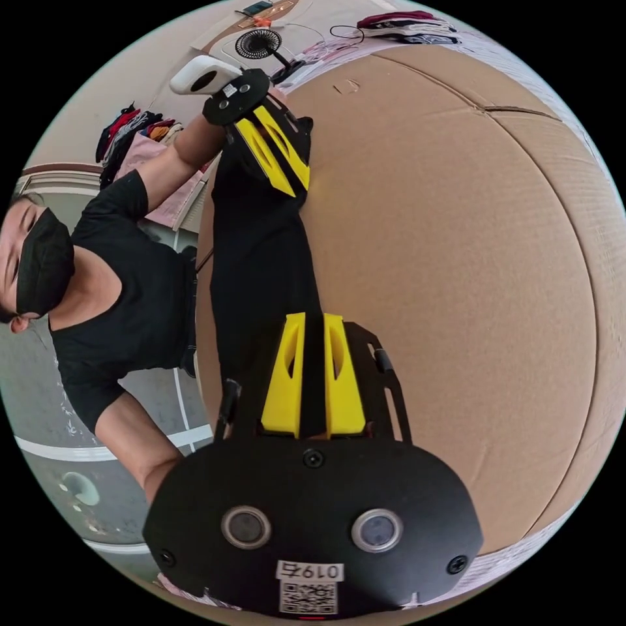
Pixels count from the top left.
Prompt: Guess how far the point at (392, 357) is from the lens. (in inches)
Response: 6.8 in

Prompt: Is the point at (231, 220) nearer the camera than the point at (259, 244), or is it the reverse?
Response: the point at (259, 244)

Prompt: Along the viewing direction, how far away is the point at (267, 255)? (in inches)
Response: 12.2 in

